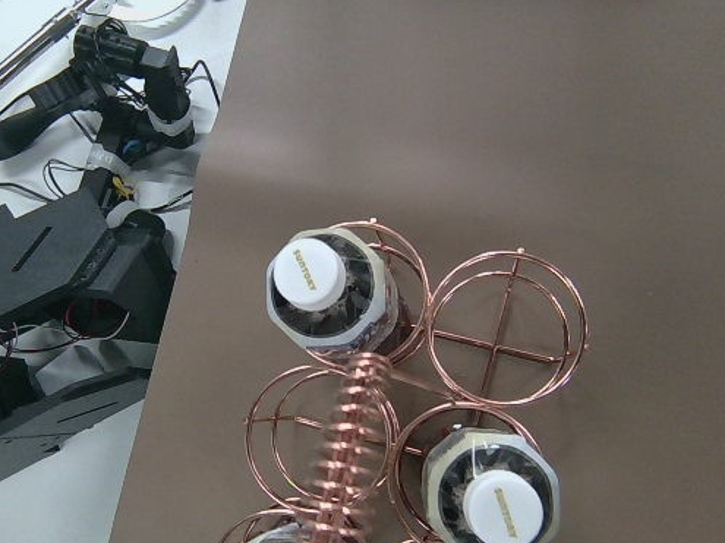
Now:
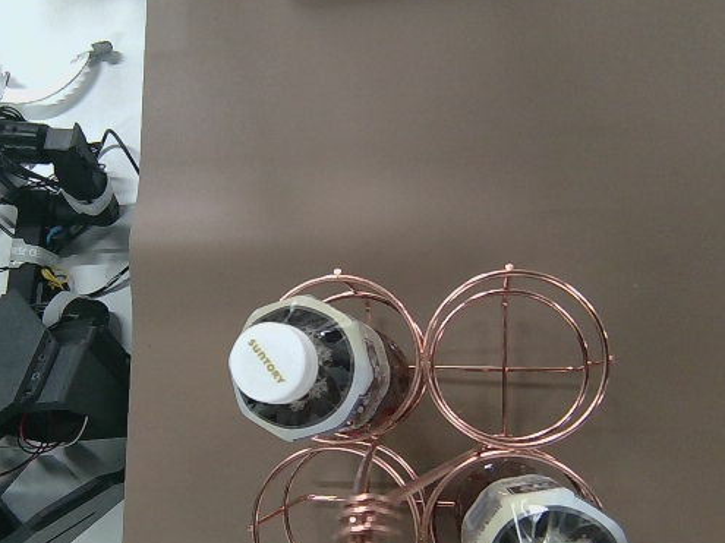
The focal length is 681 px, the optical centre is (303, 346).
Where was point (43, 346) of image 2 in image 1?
[103, 240]
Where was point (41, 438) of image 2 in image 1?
[82, 329]
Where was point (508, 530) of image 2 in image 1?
[465, 457]
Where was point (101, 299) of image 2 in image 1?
[161, 215]
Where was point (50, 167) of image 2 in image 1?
[141, 82]
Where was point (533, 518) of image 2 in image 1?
[488, 452]
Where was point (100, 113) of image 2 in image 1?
[195, 43]
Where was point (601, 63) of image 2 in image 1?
[667, 83]
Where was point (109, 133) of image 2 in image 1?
[199, 64]
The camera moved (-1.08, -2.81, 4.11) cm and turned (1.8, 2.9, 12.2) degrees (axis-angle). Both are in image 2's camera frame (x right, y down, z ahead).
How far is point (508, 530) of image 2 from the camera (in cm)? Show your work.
Same point in image 1: (465, 457)
Lens distortion: small
Without the rotation = (465, 457) rotated by (-1.8, -2.9, -12.2) degrees = (452, 445)
Disparity in y = 445 - 530 = -85 px
Pixels from centre = 445 - 346 = 99 px
Depth = (focal length × move down - pixels from centre × move ahead) / disparity = (681 × (-2.81) - 99 × 4.11) / (-85) = (-1913.61 - 406.89) / (-85) = -2320.5 / (-85) = 27.3 cm
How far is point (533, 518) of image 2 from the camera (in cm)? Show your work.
Same point in image 1: (488, 452)
Lens distortion: small
Without the rotation = (488, 452) rotated by (-1.8, -2.9, -12.2) degrees = (473, 435)
Disparity in y = 435 - 518 = -83 px
Pixels from centre = 435 - 346 = 89 px
Depth = (focal length × move down - pixels from centre × move ahead) / disparity = (681 × (-2.81) - 89 × 4.11) / (-83) = (-1913.61 - 365.79) / (-83) = -2279.4 / (-83) = 27.5 cm
